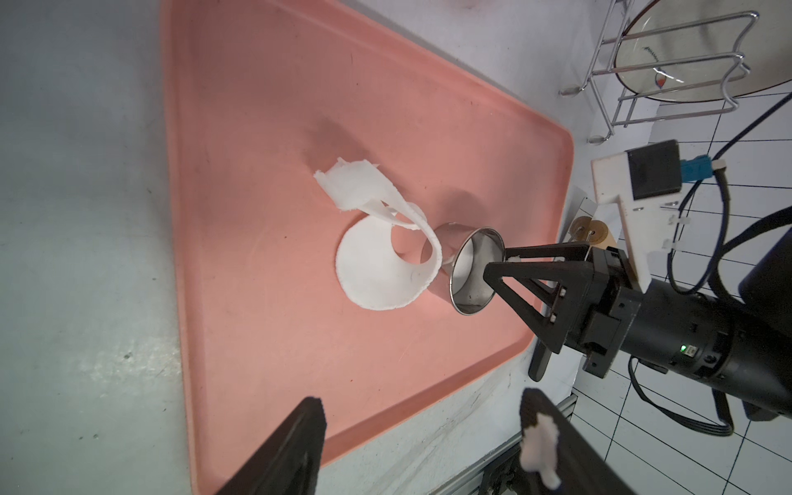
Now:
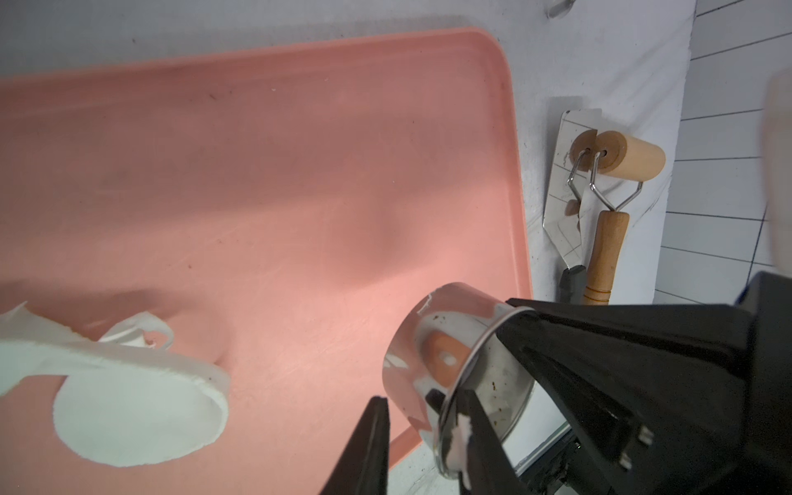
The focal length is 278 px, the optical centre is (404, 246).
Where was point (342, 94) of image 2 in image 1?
[510, 130]
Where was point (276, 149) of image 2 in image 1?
[478, 142]
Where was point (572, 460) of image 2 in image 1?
[515, 467]
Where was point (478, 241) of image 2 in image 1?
hidden
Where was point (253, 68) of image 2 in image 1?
[489, 96]
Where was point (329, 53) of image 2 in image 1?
[515, 107]
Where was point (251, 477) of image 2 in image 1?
[378, 356]
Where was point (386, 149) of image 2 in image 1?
[513, 172]
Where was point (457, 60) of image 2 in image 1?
[553, 142]
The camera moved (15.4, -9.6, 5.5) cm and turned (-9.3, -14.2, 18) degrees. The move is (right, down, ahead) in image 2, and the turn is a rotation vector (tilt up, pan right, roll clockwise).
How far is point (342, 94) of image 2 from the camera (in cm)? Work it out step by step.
Same point in image 1: (510, 130)
Lens distortion: small, but non-square pixels can throw off triangulation
Estimated depth ≈ 16.1 cm
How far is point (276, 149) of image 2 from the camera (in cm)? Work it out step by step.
Same point in image 1: (478, 142)
Lens distortion: small
With the camera's turn undone = (478, 142) rotated by (9.3, 14.2, -18) degrees = (516, 40)
Parallax in x = 516 - 276 = 240 px
Pixels from centre = 516 - 404 = 112 px
Depth = (focal length * move right - pixels from centre * move ahead) / parallax = (278 * 15.4 - 112 * 5.5) / 240 = (4281.2 - 616) / 240 = 3665.2 / 240 = 15.3 cm
